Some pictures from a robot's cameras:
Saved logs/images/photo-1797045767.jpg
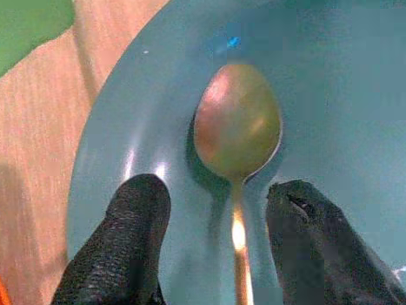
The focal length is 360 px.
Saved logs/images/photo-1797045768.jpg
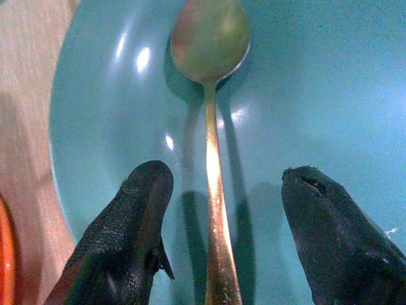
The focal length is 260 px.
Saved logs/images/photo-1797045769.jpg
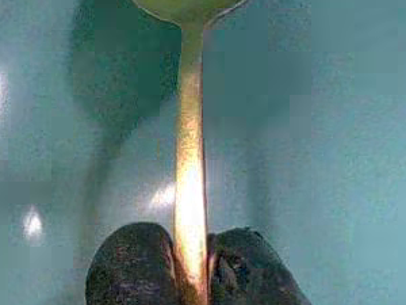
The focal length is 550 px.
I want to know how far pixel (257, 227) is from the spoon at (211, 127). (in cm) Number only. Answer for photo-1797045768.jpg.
4.9

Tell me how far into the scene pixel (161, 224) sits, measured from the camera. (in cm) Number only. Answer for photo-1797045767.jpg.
8.2

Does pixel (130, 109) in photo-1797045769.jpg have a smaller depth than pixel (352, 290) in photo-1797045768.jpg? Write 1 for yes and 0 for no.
0

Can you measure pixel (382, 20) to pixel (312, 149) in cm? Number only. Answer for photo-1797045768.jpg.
6.5

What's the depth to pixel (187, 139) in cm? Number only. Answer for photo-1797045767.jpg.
16.8

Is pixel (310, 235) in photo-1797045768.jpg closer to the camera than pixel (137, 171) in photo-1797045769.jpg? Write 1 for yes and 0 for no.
1

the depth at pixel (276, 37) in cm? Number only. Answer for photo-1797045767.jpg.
16.4

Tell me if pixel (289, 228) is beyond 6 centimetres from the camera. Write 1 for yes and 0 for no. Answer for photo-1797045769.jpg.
1

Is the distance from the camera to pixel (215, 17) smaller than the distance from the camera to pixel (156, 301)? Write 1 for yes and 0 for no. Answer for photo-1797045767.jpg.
0

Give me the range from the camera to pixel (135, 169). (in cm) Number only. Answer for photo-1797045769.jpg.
13.6

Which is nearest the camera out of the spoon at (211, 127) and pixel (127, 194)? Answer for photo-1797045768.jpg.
pixel (127, 194)

